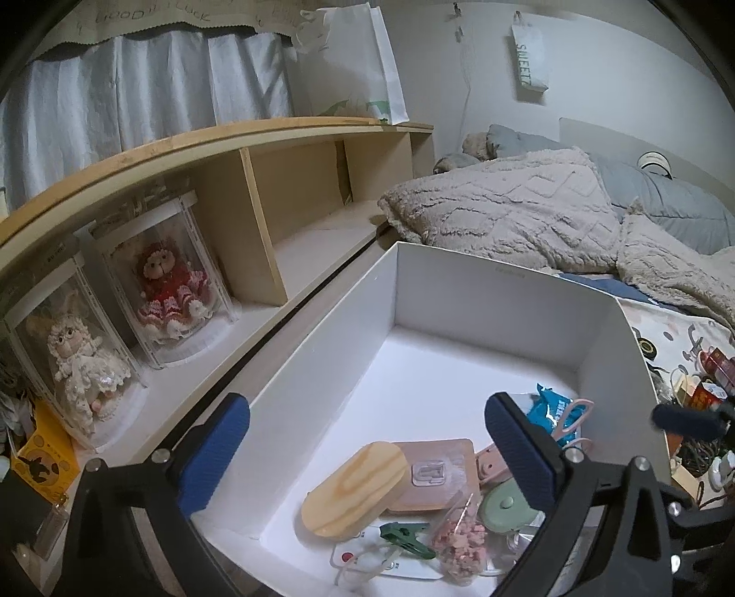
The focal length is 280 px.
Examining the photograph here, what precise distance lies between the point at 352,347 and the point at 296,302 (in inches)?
8.96

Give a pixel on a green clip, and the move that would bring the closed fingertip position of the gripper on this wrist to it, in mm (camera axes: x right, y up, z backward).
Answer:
(407, 540), offset (28, -112, -9)

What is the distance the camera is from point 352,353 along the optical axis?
25.8 cm

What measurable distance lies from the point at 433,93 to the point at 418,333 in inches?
44.63

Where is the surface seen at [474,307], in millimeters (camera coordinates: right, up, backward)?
(123, 9, -301)

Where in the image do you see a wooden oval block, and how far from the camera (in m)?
(354, 489), 0.171 m

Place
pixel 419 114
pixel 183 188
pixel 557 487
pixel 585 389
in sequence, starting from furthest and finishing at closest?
pixel 419 114 > pixel 183 188 > pixel 585 389 > pixel 557 487

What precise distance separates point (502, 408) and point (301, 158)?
32.99 inches

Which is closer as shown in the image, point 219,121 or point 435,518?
point 435,518

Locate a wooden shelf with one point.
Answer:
(257, 193)

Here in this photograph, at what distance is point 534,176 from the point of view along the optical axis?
1.799 ft

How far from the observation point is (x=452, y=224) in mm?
464

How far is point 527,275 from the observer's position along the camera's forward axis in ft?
0.831

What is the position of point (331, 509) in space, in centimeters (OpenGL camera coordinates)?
(-2.3, -13.4, -16.2)

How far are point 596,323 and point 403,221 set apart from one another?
0.430 m

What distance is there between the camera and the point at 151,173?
196 mm

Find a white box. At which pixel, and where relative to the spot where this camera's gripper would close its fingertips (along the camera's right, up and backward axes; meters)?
(322, 335), offset (-0.029, 0.021, -0.064)

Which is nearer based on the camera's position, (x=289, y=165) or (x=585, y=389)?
(x=585, y=389)

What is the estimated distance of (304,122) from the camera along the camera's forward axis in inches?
14.68

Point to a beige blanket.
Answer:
[506,216]

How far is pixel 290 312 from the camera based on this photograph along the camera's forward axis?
466 mm

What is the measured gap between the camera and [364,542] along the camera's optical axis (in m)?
0.158
